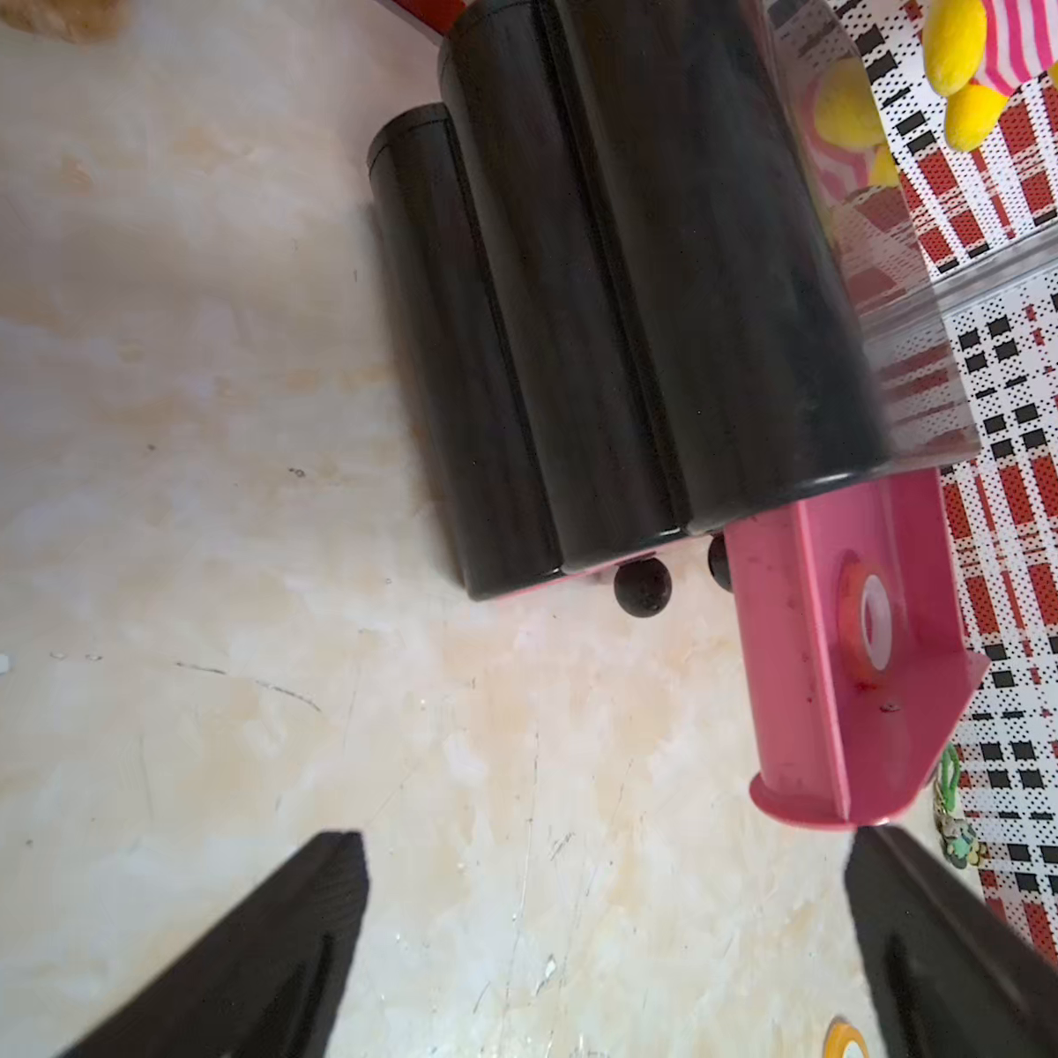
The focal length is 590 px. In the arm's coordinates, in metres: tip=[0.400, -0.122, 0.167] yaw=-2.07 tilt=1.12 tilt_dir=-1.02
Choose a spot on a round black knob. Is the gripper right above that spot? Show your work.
Round black knob: pixel (640, 578)
Spot straight below the gripper: (268, 839)
Error right in the image ≈ 0.142 m
Error up in the image ≈ 0.109 m
Image right, in the arm's axes = (cos(yaw), sin(yaw)) = (cos(-2.07), sin(-2.07)) = (-0.479, -0.878)
Image up, in the arm's axes = (-sin(yaw), cos(yaw)) = (0.878, -0.479)
Move = error right × image right + error up × image up = 0.142 × (-0.479, -0.878) + 0.109 × (0.878, -0.479) = (0.028, -0.177) m
Target = tip + move = (0.400, -0.122) + (0.028, -0.177) = (0.428, -0.299) m
Length of the move = √(0.028² + (-0.177)²) = 0.179 m
Lined up (within 0.02 m)? 0.179 ≥ 0.02, so no
